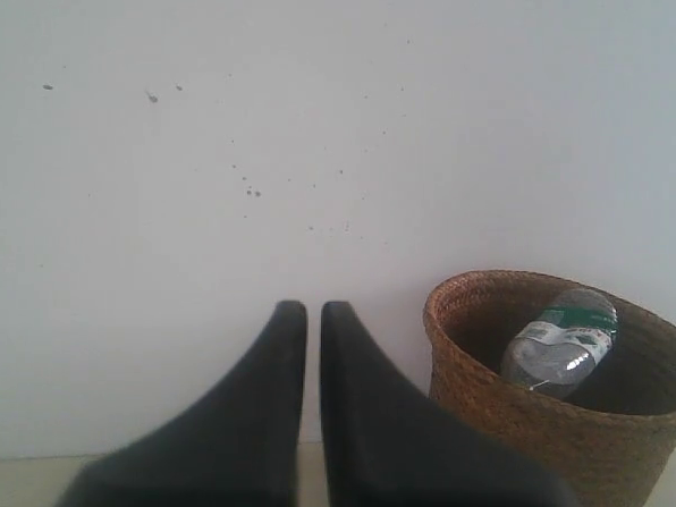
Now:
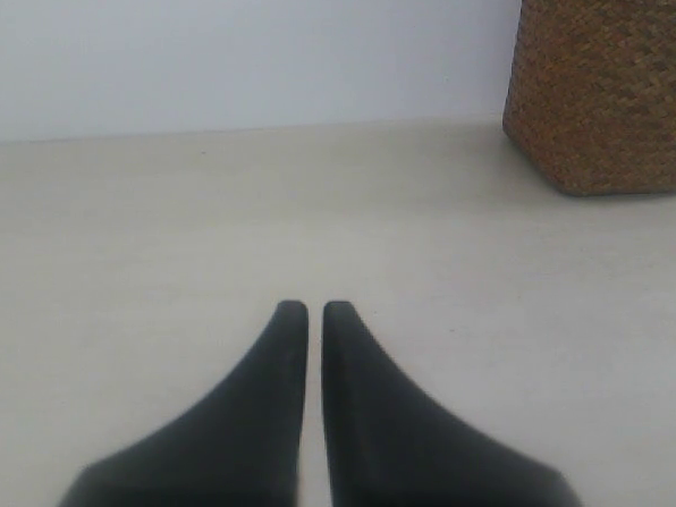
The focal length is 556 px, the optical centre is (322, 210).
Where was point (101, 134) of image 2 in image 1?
[8, 456]
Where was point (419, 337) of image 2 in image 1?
out of view
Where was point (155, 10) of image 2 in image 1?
[87, 347]
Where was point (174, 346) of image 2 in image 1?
out of view
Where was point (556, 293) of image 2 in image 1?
out of view
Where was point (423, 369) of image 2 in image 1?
out of view
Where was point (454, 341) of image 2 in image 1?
out of view
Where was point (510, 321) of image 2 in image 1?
out of view
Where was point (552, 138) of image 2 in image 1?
out of view
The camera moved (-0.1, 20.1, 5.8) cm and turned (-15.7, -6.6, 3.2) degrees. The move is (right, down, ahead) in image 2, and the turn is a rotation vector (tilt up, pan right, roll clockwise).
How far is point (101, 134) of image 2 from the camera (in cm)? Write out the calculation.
Match in image 1: (8, 456)
Lens distortion: small
Corrected for the turn = (8, 456) rotated by (15.7, 6.6, -3.2) degrees = (116, 295)
Shift in y = 295 - 134 = 161 px
Pixels from centre = 295 - 210 = 85 px
Depth = (focal length * move down - pixels from centre * move ahead) / shift = (556 * 20.1 - 85 * 5.8) / 161 = (11175.6 - 493) / 161 = 10682.6 / 161 = 66.4 cm
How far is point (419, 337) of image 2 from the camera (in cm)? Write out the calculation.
Match in image 1: out of view, so can't triangulate
Depth by eye ≈ 37.1 cm
